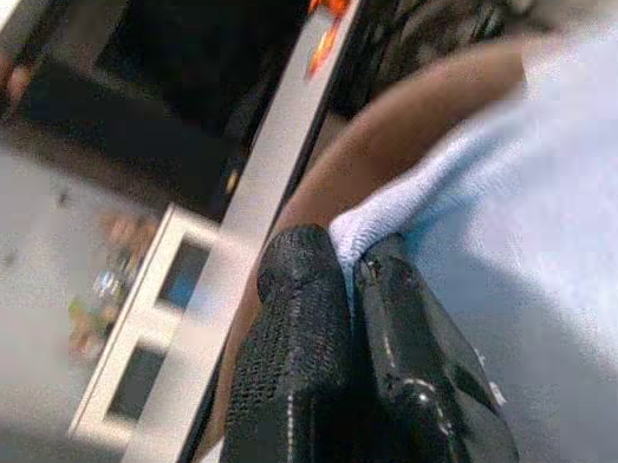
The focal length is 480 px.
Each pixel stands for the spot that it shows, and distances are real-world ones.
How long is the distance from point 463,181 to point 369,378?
60 millimetres

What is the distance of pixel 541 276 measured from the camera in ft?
0.320

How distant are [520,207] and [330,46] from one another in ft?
3.406

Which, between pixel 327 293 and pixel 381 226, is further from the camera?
pixel 381 226

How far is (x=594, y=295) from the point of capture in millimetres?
90

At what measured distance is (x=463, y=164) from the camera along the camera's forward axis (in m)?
0.110

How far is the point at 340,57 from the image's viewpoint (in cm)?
98.5

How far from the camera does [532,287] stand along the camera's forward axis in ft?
0.320

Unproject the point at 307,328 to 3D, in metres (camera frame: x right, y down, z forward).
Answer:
(0.000, 0.013, 0.065)

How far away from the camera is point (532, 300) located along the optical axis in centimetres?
9.6

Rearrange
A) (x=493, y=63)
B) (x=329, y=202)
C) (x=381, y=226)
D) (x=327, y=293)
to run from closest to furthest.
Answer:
1. (x=327, y=293)
2. (x=381, y=226)
3. (x=493, y=63)
4. (x=329, y=202)

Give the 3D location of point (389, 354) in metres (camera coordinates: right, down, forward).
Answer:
(0.010, 0.016, 0.063)

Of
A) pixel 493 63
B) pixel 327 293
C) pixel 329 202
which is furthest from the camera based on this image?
pixel 329 202

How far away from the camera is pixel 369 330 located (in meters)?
0.068

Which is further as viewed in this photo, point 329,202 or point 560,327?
point 329,202

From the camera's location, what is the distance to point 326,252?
0.082 metres

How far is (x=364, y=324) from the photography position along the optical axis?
0.070 m

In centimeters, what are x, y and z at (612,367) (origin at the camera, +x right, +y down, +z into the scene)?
(5.1, 2.3, 8.2)

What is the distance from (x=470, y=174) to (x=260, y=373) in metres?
0.070

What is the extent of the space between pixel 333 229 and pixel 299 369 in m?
0.038

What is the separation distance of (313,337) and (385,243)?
0.100 ft

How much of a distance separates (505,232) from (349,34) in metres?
0.985

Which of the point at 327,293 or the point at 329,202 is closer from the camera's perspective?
the point at 327,293
